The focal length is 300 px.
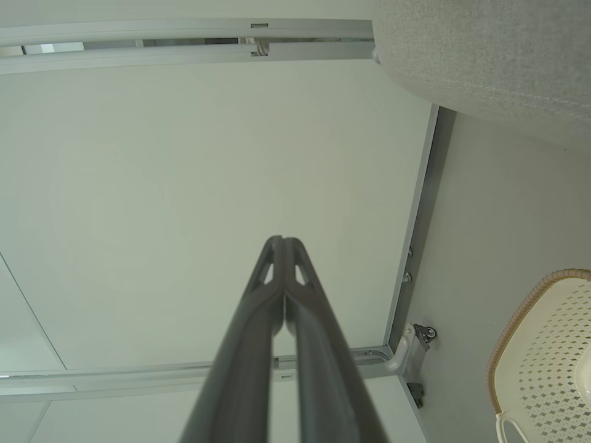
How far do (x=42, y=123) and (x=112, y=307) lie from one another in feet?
1.857

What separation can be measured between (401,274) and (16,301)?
1199mm

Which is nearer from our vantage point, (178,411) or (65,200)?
(65,200)

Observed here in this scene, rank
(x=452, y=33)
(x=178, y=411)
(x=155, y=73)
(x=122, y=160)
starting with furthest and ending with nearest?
(x=178, y=411) > (x=122, y=160) > (x=155, y=73) > (x=452, y=33)

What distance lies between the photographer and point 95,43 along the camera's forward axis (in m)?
0.600

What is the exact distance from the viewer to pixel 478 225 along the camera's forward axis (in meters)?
0.730

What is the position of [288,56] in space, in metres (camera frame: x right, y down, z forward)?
(-0.016, -0.359, 0.655)

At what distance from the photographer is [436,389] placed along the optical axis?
93.8cm

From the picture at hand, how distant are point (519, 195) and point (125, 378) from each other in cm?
122.7

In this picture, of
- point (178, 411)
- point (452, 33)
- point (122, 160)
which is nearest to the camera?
point (452, 33)

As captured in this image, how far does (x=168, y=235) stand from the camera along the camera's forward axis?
817mm

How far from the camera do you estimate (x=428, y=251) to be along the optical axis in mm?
945

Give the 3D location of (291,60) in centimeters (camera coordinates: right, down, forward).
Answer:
(-1.0, -35.2, 65.8)

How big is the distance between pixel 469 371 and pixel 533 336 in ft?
1.353

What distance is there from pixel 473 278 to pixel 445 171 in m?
0.284

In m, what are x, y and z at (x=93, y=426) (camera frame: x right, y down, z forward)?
(-0.601, 0.613, 0.838)

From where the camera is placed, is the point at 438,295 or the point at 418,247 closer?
the point at 438,295

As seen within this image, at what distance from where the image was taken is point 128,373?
3.297 feet

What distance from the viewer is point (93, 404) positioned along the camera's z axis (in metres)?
0.898

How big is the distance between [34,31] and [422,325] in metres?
1.270

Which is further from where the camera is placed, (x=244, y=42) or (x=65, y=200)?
(x=65, y=200)

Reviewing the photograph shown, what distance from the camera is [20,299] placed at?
84.9 cm

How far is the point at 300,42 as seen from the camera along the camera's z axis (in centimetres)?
64.3
